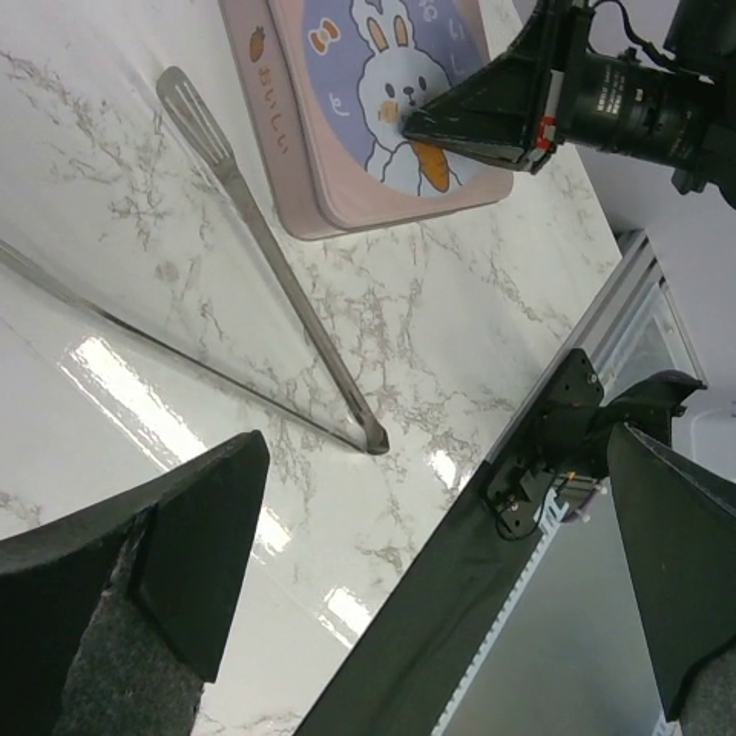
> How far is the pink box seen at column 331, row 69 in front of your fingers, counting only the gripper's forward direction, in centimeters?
28.9 centimeters
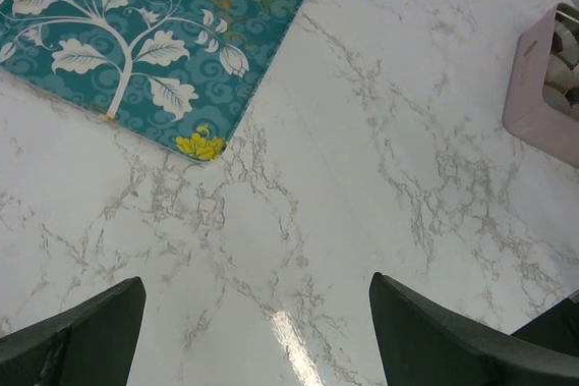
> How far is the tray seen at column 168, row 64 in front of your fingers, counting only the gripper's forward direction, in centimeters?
33.4 centimeters
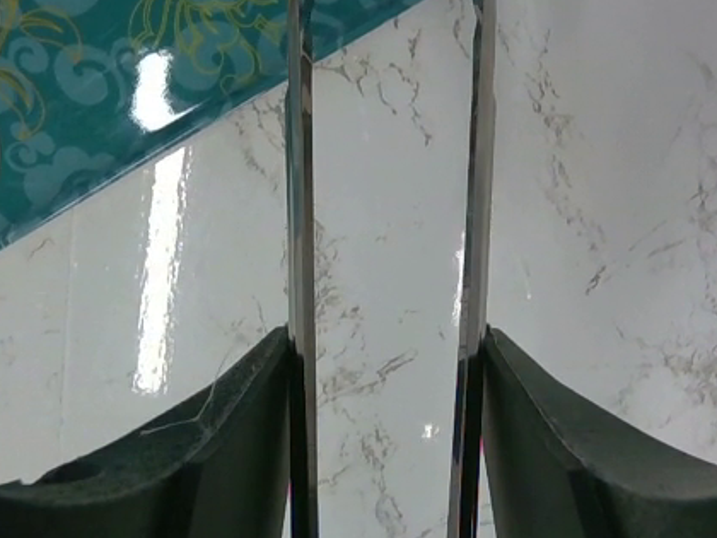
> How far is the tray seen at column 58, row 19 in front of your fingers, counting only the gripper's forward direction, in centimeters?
13.3 centimeters
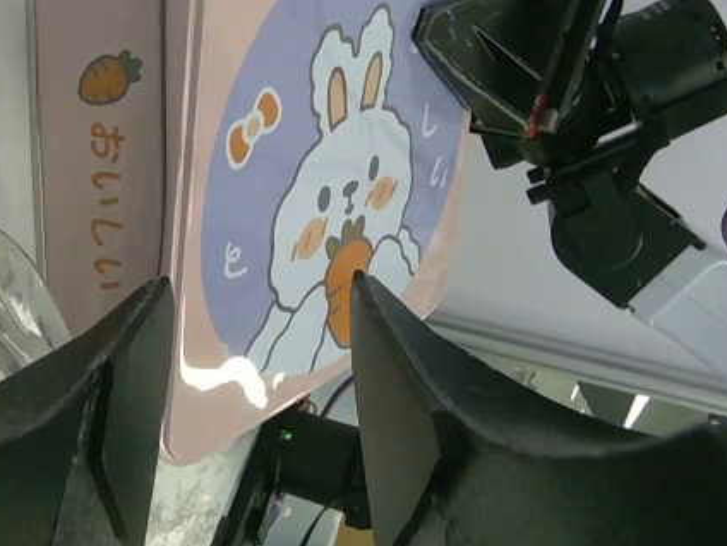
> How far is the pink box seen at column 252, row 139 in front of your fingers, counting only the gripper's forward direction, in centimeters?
5.4 centimeters
